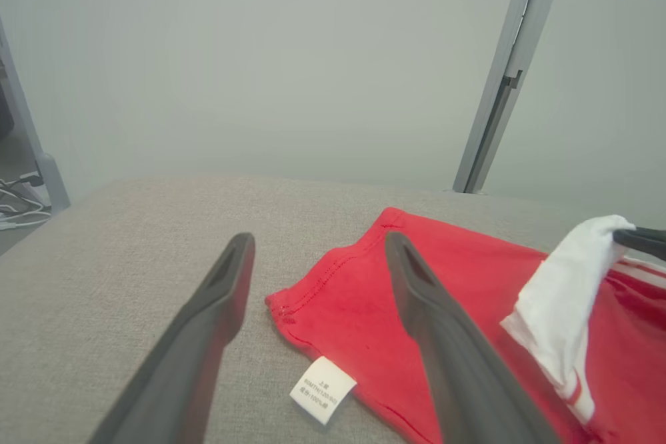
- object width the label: 2.5 centimetres
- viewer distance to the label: 17.9 centimetres
